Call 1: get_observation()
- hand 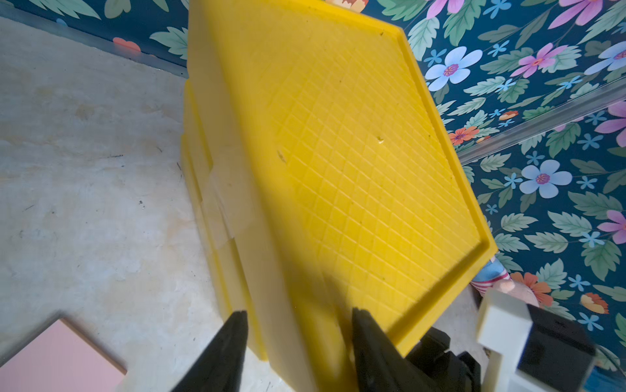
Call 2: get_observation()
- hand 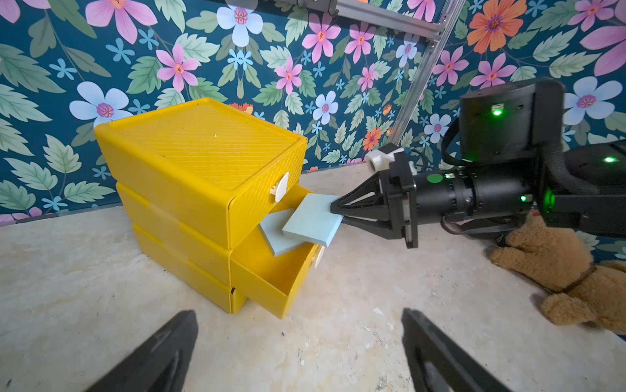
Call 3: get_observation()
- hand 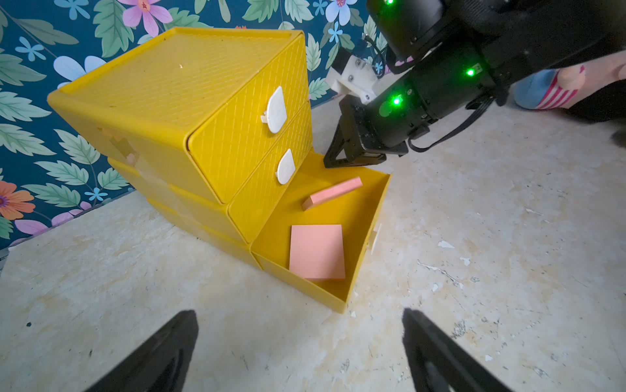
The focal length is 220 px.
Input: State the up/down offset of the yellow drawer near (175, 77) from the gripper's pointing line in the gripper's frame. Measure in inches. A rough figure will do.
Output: 4 inches up
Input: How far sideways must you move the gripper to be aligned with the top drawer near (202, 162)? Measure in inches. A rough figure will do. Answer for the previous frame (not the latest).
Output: 5 inches to the left
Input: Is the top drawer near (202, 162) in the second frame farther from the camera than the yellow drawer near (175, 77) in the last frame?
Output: yes
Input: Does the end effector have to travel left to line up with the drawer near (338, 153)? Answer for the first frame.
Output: no
